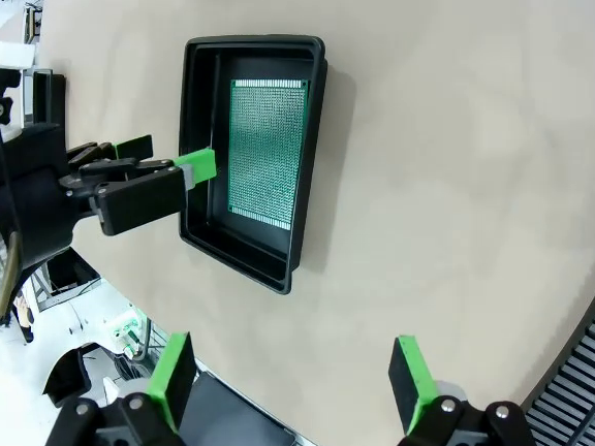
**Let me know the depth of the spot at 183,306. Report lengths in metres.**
about 0.435 m

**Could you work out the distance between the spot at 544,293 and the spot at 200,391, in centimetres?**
about 67.8 cm

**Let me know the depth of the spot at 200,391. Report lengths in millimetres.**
about 690 mm

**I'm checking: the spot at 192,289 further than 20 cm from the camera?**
yes

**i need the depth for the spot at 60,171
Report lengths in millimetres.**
about 207 mm

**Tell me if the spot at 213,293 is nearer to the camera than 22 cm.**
no

